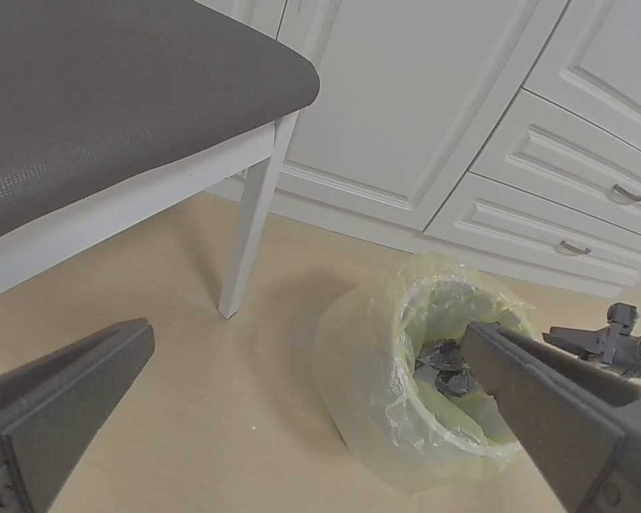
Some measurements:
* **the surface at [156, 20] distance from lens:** 9.2 inches.
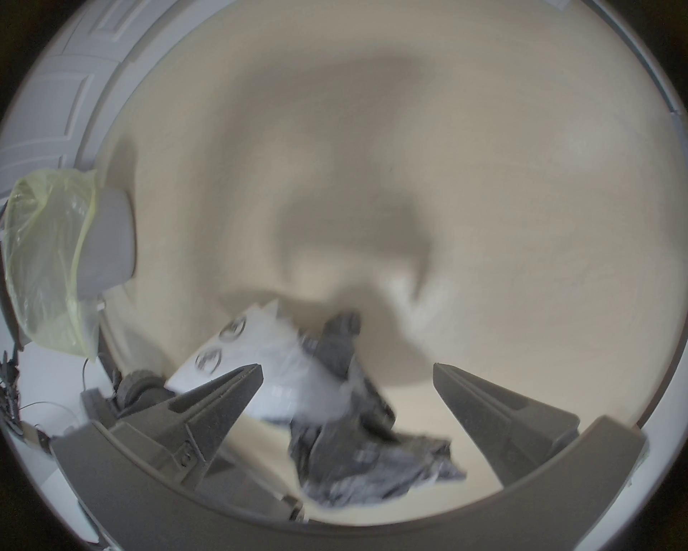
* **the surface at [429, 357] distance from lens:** 5.5 inches.
